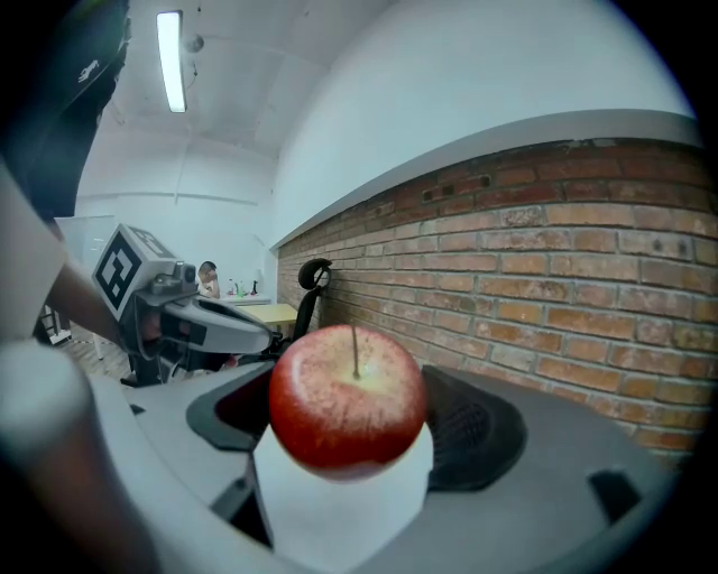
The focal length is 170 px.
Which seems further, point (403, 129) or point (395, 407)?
point (403, 129)

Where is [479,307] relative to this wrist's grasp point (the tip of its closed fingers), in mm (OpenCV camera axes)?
(345, 8, 296)

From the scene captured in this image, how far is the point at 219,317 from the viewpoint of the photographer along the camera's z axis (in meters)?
0.13

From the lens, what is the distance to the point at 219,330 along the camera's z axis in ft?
0.41

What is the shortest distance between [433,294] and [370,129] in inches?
26.79

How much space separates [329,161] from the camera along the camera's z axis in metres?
0.81

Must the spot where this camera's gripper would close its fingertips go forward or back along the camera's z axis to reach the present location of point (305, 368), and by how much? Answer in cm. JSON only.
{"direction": "back", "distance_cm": 4.5}

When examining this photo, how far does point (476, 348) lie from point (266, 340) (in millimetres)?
506

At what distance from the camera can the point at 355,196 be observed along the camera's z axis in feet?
2.28

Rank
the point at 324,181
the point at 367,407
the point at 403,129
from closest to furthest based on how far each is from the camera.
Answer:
the point at 367,407, the point at 403,129, the point at 324,181

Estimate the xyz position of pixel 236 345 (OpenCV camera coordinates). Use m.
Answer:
(-0.113, 0.057, 0.136)

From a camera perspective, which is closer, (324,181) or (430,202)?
(430,202)

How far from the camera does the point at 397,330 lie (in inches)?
24.86

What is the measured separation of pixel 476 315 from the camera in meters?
0.41

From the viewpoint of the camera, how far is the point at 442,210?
1.606 feet

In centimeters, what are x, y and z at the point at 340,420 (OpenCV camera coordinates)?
(-0.6, 5.4, 5.6)

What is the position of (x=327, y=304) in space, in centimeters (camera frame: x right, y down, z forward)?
(-18.8, 12.5, 109.5)

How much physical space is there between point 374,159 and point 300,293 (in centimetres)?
127.0

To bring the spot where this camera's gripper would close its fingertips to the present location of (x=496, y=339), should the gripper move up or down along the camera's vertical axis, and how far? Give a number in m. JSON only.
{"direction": "down", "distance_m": 0.088}

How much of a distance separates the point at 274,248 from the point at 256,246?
32.4cm

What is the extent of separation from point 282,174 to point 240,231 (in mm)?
972

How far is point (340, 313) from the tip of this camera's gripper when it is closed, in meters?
0.86

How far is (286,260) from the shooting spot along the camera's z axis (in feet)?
6.45

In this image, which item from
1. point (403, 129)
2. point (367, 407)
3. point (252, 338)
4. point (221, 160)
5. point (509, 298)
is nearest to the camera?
point (367, 407)

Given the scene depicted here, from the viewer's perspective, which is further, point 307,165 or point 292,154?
point 292,154

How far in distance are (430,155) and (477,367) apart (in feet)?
1.98

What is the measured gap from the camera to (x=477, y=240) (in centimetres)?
40.8
